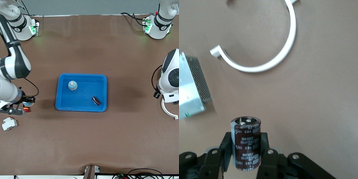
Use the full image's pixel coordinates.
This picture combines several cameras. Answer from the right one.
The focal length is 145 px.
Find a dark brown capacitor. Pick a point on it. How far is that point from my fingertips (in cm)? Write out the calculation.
Where the fingertips would meet: pixel (246, 145), depth ≈ 16.4 cm
Dark brown capacitor: pixel (245, 141), depth ≈ 13.4 cm
Ahead = object depth − fingertip depth = 13.4 − 16.4 = -3.0 cm
Right of the fingertips ≈ 0.1 cm
Down from the fingertips ≈ -1.5 cm
Distance = √(ahead² + right² + down²) = √((-3.0)² + 0.1² + (-1.5)²) = 3.4 cm
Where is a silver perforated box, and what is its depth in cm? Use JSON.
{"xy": [182, 86], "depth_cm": 31.6}
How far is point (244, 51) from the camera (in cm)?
30.2
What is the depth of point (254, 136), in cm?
13.7
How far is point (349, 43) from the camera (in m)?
0.244
